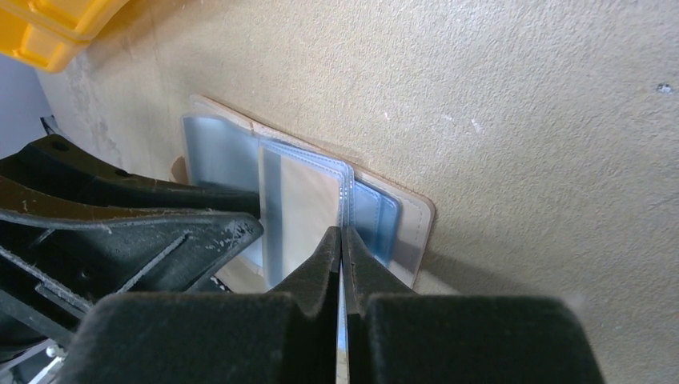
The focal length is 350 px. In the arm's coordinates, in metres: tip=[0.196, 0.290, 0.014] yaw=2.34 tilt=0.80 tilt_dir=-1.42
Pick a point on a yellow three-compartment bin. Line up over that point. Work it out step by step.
Yellow three-compartment bin: pixel (48, 27)
Where the gripper would land: (358, 223)
Gap right in the picture ≈ -0.199 m
Gap up in the picture ≈ 0.080 m
Picture right, in the arm's axes = (cos(yaw), sin(yaw)) = (cos(2.34), sin(2.34)) = (-0.696, 0.718)
Picture up, in the arm's axes = (-sin(yaw), cos(yaw)) = (-0.718, -0.696)
Move = gap right * picture right + gap up * picture up = -0.199 * (-0.696, 0.718) + 0.080 * (-0.718, -0.696) = (0.081, -0.199) m
Target = tip + move = (0.196, 0.290) + (0.081, -0.199) = (0.277, 0.091) m
Distance to move = sqrt(0.081^2 + (-0.199)^2) = 0.215 m
Already lined up (within 0.02 m)? 0.215 >= 0.02, so no
